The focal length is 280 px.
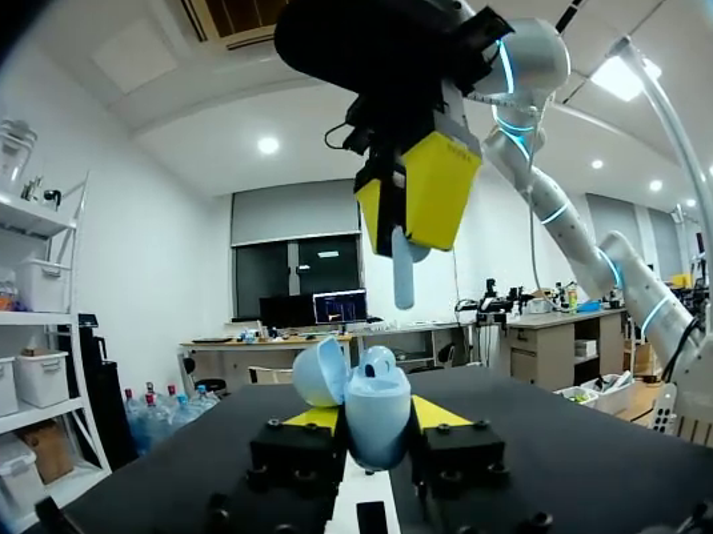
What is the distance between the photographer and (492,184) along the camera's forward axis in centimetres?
315.2

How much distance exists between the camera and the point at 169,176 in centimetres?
228.4

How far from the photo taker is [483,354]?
2295 millimetres

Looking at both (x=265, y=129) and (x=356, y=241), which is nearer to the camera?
(x=265, y=129)

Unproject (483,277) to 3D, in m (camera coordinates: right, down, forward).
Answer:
(1.448, 0.103, 2.990)

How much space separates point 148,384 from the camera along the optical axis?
1524 mm

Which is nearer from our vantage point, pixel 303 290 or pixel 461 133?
pixel 461 133

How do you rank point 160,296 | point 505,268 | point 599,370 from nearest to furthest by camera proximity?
1. point 599,370
2. point 160,296
3. point 505,268

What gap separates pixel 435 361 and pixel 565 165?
2756 mm

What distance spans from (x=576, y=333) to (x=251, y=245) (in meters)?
3.541

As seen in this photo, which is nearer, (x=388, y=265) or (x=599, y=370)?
(x=599, y=370)

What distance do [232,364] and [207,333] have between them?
18.12 inches

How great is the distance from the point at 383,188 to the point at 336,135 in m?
2.475

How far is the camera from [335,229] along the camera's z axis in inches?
125.19

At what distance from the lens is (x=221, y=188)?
9.792ft

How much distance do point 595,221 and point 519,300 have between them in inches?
103.74

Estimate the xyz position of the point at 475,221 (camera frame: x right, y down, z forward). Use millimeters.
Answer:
(1394, -561, 3099)

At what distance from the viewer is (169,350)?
6.926 ft

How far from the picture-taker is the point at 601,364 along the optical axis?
57.43 inches

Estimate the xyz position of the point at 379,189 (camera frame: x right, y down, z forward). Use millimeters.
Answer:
(10, -34, 120)

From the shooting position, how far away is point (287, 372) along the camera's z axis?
57.68 inches

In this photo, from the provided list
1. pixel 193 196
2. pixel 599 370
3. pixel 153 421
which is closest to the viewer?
pixel 153 421

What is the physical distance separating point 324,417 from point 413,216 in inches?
3.17
